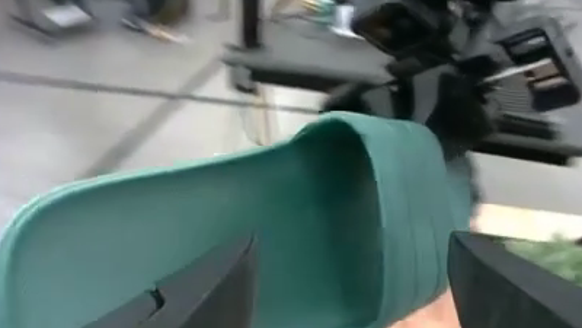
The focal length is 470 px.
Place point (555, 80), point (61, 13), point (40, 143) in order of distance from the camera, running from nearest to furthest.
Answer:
1. point (555, 80)
2. point (40, 143)
3. point (61, 13)

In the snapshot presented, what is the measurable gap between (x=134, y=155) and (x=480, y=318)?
103.85 inches

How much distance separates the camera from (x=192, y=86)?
3283mm

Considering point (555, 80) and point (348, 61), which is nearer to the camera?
point (555, 80)

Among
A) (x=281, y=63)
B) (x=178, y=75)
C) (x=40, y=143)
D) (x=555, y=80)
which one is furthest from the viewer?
(x=178, y=75)

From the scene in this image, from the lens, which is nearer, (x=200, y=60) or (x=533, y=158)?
(x=533, y=158)

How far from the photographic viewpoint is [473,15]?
31.2 cm

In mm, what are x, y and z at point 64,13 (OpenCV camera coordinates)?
(-1964, -1304, 4168)

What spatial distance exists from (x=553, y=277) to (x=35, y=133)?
307.8 cm

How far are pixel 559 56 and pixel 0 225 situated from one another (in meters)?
2.322

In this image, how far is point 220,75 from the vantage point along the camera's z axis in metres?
3.464

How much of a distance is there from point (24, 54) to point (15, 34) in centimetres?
55.5

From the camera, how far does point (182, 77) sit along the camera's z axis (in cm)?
340.3

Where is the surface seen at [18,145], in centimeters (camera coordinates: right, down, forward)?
(-149.9, -10.4, 264.2)

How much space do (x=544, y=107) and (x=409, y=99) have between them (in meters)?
0.083

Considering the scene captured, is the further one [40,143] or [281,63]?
[40,143]

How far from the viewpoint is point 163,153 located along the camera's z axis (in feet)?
8.507

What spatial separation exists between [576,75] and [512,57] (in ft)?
0.118

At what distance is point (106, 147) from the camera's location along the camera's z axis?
8.619 ft

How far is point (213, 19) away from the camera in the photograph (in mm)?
4513

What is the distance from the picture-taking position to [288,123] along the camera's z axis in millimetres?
2944

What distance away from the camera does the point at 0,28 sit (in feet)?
14.049

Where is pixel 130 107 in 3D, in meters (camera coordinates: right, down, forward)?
(-1.021, -0.361, 3.047)
